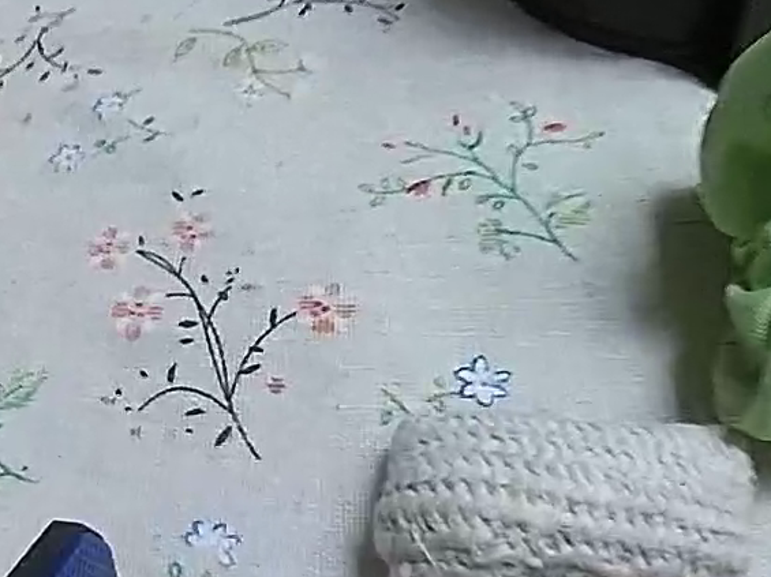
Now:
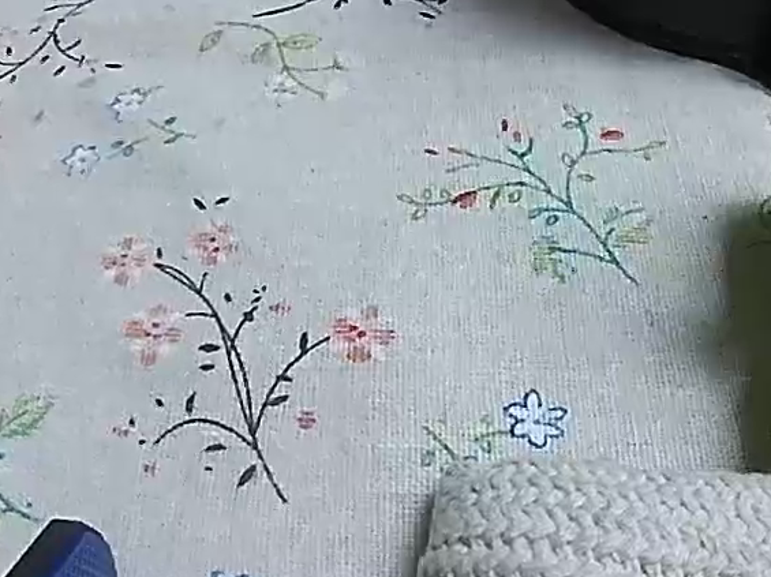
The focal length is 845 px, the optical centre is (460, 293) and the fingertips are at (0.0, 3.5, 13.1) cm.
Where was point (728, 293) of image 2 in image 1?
[661, 267]
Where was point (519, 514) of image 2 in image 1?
[459, 461]
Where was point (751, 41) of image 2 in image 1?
[685, 38]
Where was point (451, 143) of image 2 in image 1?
[406, 137]
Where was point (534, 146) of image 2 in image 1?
[482, 139]
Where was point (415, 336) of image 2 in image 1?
[374, 309]
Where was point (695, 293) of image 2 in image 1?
[630, 268]
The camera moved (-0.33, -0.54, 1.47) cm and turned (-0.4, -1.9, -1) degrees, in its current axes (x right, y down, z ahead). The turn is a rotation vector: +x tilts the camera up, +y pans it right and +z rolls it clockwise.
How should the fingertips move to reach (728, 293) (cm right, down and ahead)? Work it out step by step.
Same point in image 1: (661, 267)
Lens distortion: too large to triangulate
Depth ~ 14.3 cm
Right of the camera ~ 4.7 cm
Down from the camera ~ 0.0 cm
Offset = (right, down, depth) - fingertips = (4.7, 0.0, 14.3) - (0.0, 3.5, 13.1) = (4.7, -3.5, 1.2) cm
Between the fingers? no
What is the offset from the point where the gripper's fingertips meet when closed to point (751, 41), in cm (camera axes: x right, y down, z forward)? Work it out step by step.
Same point in image 1: (685, 38)
Lens distortion: too large to triangulate
Depth ~ 17.5 cm
Right of the camera ~ 6.5 cm
Down from the camera ~ -5.6 cm
Offset = (right, down, depth) - fingertips = (6.5, -5.6, 17.5) - (0.0, 3.5, 13.1) = (6.5, -9.1, 4.4) cm
Between the fingers? no
